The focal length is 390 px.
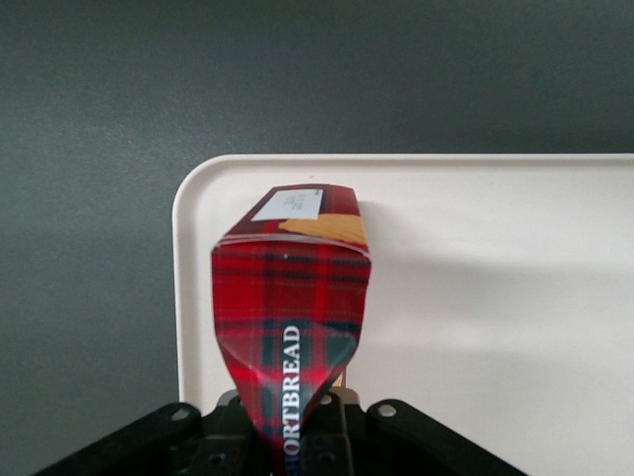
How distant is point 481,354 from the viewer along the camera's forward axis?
22.8cm

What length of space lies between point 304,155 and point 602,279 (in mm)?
188

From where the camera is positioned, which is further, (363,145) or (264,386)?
(363,145)

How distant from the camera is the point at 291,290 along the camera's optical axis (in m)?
0.097

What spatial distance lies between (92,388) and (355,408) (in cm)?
18.9

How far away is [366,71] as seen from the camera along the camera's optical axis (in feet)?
0.715

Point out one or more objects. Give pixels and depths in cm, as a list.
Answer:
- tray (495, 297): 22.5 cm
- red cookie box (292, 297): 9.7 cm

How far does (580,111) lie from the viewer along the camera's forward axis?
22.0 centimetres

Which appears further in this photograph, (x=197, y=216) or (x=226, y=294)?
(x=197, y=216)

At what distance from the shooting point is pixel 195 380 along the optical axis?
0.230m

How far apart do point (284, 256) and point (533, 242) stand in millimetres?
183

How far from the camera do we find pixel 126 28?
215 millimetres

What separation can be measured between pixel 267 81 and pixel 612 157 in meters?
0.197

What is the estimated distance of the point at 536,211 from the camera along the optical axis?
0.221 metres

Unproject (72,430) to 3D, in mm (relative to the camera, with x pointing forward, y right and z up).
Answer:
(232, -150, -114)

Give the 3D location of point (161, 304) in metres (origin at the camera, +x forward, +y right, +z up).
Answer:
(0.227, -0.094, -0.037)

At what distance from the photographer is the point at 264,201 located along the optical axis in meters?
0.136
